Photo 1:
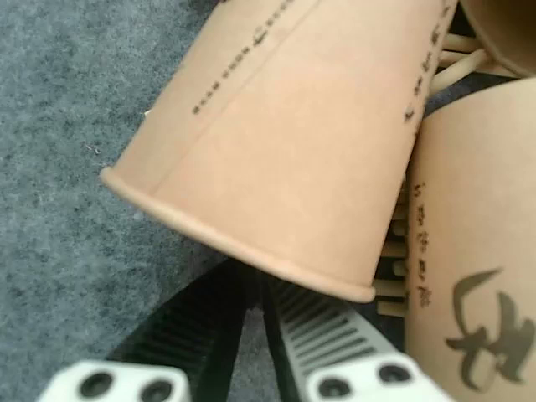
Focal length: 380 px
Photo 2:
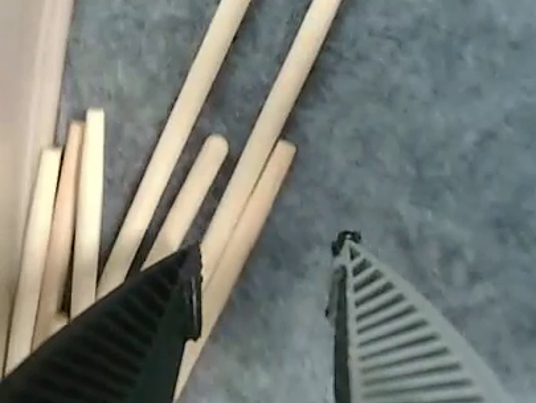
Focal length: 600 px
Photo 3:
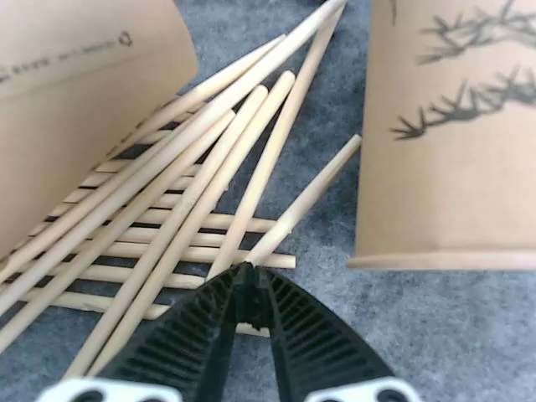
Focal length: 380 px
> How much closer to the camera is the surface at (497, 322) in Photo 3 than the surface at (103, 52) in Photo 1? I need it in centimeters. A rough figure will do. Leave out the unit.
3
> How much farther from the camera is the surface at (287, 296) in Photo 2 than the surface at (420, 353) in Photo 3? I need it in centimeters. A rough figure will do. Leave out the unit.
2
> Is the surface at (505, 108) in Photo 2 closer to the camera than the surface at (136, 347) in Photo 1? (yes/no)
no
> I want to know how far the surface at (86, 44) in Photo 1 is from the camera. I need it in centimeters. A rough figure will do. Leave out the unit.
16
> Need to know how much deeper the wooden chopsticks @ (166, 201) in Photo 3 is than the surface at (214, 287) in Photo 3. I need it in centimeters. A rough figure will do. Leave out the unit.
3
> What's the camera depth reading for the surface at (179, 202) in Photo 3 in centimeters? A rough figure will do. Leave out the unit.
13
